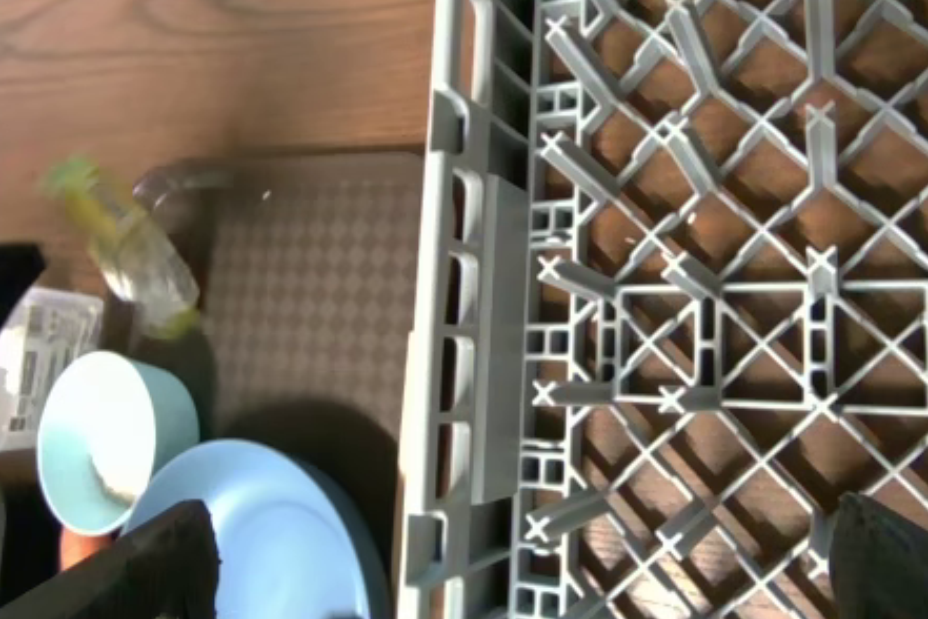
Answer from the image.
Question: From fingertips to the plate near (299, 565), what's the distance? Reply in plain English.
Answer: Distance from the claw tips to the plate near (299, 565) is estimated at 37.8 cm.

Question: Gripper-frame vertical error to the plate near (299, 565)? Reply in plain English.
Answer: The TCP, moving up or down in the gripper frame to center on the plate near (299, 565), needs to go 25.0 cm down.

